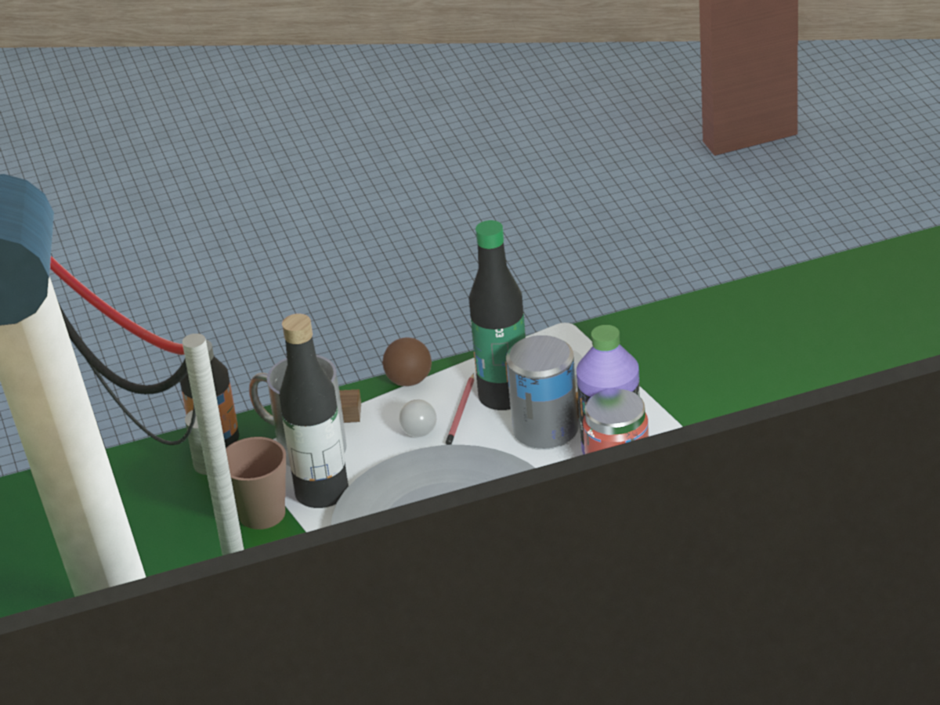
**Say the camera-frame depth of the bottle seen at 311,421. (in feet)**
8.5

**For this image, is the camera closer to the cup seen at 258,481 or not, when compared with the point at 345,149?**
yes

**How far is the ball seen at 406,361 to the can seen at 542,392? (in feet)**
0.7

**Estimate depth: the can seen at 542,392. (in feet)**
8.7

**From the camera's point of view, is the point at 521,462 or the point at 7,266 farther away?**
point at 521,462

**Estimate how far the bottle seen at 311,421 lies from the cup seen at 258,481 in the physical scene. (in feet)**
0.3

